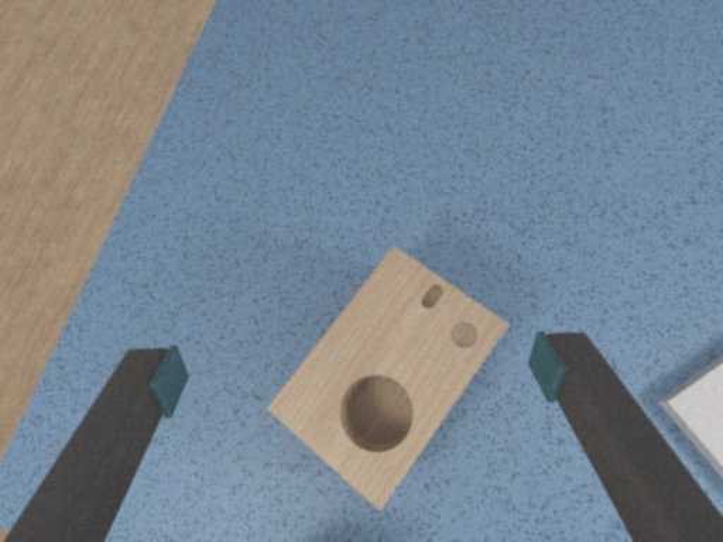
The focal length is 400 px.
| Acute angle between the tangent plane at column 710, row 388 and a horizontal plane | 0° |
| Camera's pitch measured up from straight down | 17° |
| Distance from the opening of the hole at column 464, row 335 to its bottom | 4 mm |
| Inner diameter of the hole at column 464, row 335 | 17 mm |
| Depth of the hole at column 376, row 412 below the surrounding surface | 37 mm |
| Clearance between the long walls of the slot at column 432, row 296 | 9 mm |
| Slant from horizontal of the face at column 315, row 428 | 0° |
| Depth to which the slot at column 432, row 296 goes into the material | 9 mm |
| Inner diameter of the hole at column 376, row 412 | 46 mm |
